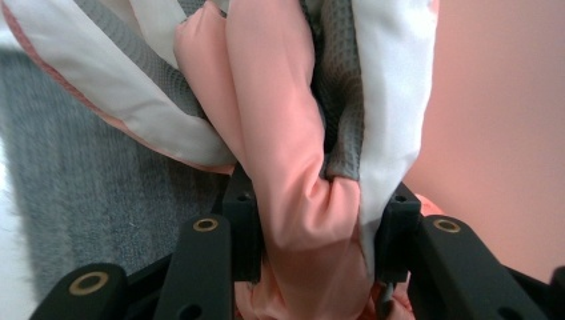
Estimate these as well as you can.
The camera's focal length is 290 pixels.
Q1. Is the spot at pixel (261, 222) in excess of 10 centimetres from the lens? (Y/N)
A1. N

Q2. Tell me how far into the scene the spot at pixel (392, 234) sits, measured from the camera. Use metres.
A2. 0.074 metres

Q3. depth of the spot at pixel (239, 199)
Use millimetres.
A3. 77 millimetres

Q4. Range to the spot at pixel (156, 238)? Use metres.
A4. 0.144 metres

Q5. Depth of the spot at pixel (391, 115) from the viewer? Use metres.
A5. 0.069 metres

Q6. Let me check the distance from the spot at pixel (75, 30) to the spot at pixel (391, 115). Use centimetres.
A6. 8.0 centimetres

